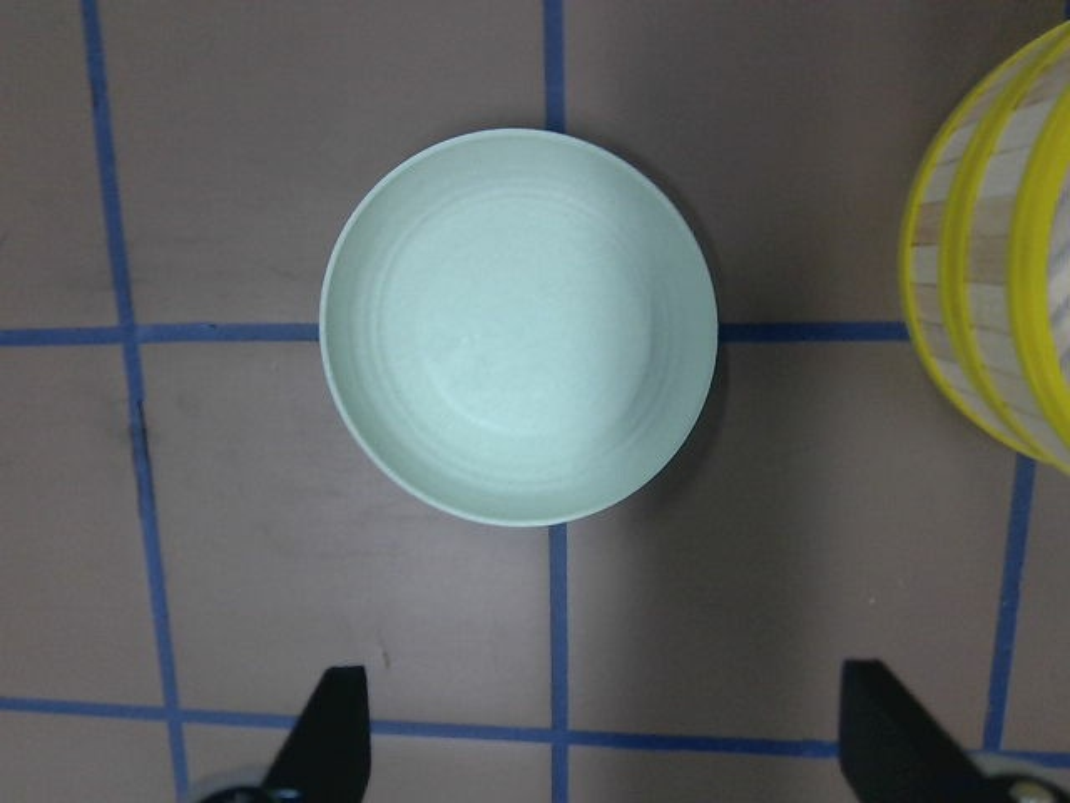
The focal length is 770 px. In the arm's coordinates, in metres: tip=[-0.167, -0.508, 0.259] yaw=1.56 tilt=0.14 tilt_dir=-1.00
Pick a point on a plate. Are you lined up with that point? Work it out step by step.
Plate: pixel (519, 310)
Where the gripper would land: (618, 426)
Error right in the picture: about -0.053 m
Error up in the picture: about 0.061 m
Picture right, in the arm's axes = (cos(yaw), sin(yaw)) = (cos(1.56), sin(1.56)) = (0.011, 1.000)
Picture up, in the arm's axes = (-sin(yaw), cos(yaw)) = (-1.000, 0.011)
Move = error right * picture right + error up * picture up = -0.053 * (0.011, 1.000) + 0.061 * (-1.000, 0.011) = (-0.062, -0.052) m
Target = tip + move = (-0.167, -0.508) + (-0.062, -0.052) = (-0.229, -0.560) m
Length of the move = sqrt((-0.062)^2 + (-0.052)^2) = 0.081 m
Lined up (within 0.02 m)? 0.081 >= 0.02, so no
